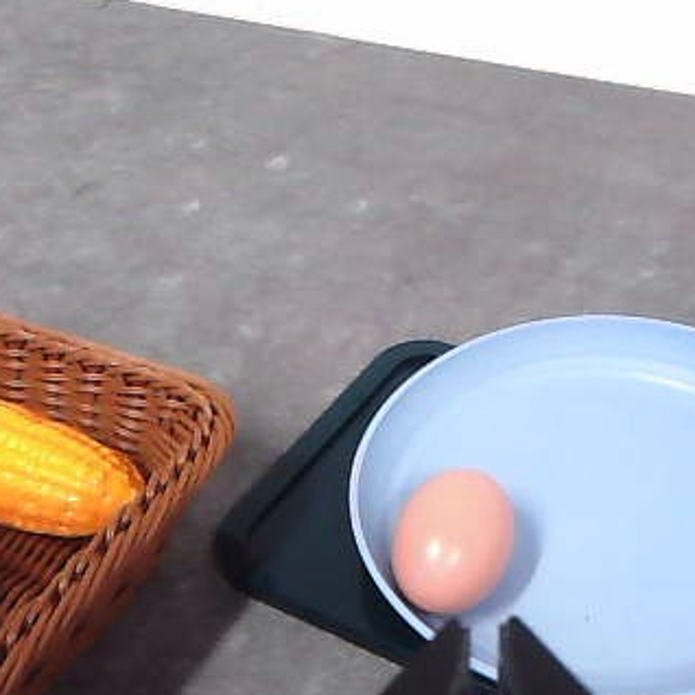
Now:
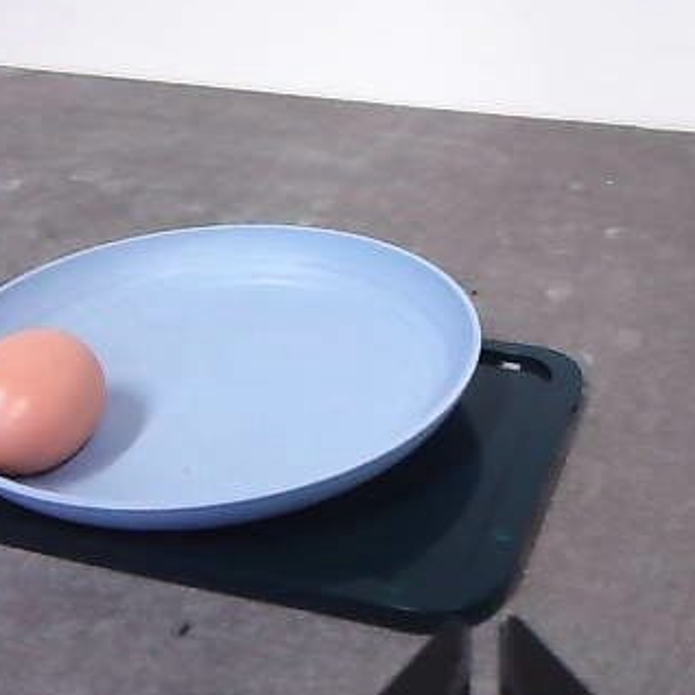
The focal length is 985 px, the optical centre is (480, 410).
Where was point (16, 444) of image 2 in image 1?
[448, 595]
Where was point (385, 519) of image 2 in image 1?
out of view
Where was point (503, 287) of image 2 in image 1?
out of view
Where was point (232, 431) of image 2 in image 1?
[622, 571]
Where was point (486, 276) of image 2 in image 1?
out of view
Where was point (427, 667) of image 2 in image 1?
on the gripper
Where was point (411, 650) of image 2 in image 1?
out of view
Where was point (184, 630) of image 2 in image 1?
out of view
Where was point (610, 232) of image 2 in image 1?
out of view
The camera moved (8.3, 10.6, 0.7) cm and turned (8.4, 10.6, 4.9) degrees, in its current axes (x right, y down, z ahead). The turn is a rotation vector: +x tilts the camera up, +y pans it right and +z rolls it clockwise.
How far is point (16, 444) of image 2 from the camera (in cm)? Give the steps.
Match in image 1: (448, 595)
Lens distortion: small
With the camera's turn undone = (448, 595) rotated by (-8.4, -10.6, -4.9) degrees = (281, 767)
Disparity in y = 767 - 444 = 323 px
Pixels from centre = 767 - 410 = 357 px
Depth = (focal length * move down - pixels from centre * move ahead) / disparity = (985 * 10.6 - 357 * 0.7) / 323 = (10441 - 249.9) / 323 = 10191.1 / 323 = 31.6 cm
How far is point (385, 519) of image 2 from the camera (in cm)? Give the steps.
Match in image 1: out of view, so can't triangulate
Depth ~ 32.4 cm
